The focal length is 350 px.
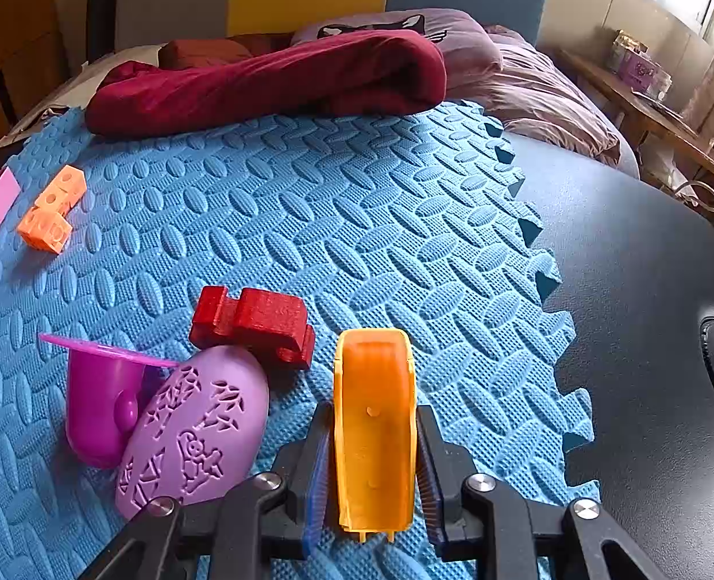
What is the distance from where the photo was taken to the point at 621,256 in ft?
0.71

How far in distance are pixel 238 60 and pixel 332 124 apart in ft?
1.36

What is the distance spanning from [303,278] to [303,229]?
0.03 metres

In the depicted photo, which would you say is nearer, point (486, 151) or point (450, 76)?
point (486, 151)

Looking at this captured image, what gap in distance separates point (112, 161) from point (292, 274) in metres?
0.20

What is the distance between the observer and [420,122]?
0.903ft

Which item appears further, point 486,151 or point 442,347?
point 486,151

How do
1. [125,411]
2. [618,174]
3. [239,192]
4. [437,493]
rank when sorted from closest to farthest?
[437,493] → [125,411] → [239,192] → [618,174]

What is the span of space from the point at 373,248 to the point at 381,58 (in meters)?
0.15

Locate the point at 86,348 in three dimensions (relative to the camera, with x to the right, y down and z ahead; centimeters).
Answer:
(-8.8, 1.6, 8.8)

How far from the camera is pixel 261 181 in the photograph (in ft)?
0.68

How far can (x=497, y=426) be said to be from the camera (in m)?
0.13

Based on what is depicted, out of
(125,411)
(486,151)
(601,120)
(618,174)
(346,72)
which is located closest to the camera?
(125,411)

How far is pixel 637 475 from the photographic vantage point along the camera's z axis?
11.6 cm

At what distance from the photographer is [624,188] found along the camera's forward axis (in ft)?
0.97

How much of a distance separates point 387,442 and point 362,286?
7.9 centimetres

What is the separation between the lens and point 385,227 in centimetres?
19.1

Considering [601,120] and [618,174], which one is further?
[601,120]

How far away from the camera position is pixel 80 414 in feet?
0.29

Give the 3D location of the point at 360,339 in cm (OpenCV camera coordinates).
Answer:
(0.1, 1.7, 11.8)

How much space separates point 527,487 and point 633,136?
85.3cm

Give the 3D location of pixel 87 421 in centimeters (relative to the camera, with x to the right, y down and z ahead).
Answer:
(-9.4, 4.2, 8.9)

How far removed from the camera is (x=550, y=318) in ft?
0.54
